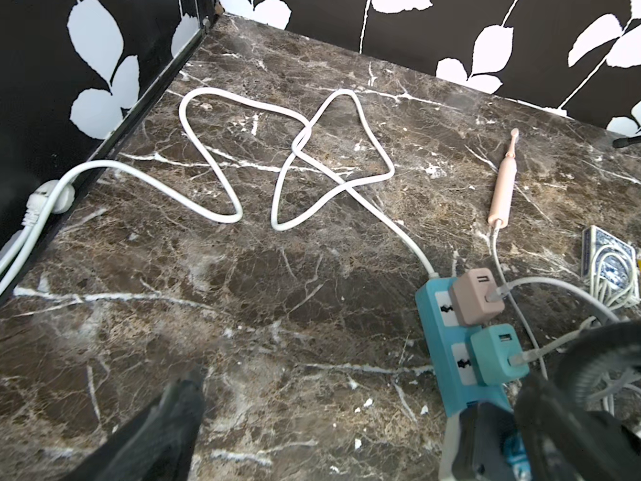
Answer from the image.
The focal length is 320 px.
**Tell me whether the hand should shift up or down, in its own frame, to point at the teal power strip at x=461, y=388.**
down

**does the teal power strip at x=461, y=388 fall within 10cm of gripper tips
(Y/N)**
N

